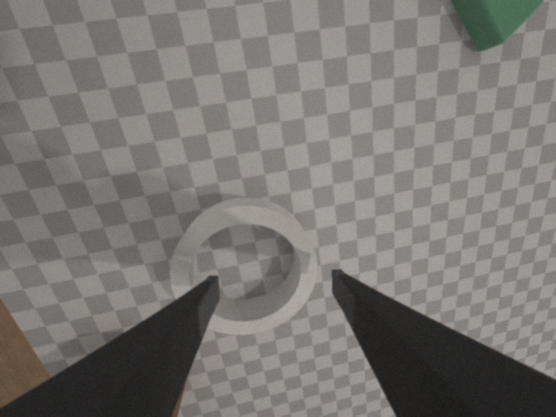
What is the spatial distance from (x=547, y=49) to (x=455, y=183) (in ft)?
0.365

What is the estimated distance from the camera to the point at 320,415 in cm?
23.7

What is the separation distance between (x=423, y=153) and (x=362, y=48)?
0.089 meters

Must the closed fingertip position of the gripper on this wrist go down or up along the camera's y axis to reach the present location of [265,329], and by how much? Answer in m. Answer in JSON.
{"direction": "down", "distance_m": 0.044}

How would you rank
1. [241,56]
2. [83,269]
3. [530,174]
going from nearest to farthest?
[241,56], [83,269], [530,174]

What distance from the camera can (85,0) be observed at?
119 millimetres

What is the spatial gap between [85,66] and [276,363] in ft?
0.873

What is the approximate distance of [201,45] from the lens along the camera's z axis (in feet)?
0.432

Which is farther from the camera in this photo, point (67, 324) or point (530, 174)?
point (530, 174)

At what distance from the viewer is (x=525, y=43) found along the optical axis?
6.24 inches

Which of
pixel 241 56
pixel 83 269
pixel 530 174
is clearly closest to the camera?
pixel 241 56

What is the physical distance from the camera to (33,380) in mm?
966

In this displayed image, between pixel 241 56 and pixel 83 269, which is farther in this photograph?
pixel 83 269

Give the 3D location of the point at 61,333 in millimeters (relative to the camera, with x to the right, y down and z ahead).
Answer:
(-167, 96, 169)

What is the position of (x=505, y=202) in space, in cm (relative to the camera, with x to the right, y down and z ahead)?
(20.1, -0.5, 19.4)

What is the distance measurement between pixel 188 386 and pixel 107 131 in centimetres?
22.1

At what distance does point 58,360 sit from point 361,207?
10.65 inches

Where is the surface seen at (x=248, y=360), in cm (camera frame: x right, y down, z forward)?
(-2.8, 13.9, 20.2)

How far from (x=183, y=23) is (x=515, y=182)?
0.281 metres

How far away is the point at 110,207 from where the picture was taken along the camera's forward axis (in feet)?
0.490

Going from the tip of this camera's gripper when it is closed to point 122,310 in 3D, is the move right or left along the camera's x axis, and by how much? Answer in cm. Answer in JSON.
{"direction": "left", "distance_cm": 12.0}

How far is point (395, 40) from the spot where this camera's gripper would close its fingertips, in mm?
178

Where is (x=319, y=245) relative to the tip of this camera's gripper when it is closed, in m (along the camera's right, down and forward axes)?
(0.035, -0.017, 0.042)

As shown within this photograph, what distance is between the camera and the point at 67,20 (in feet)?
0.394

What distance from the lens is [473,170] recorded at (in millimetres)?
181

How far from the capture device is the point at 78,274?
0.520ft
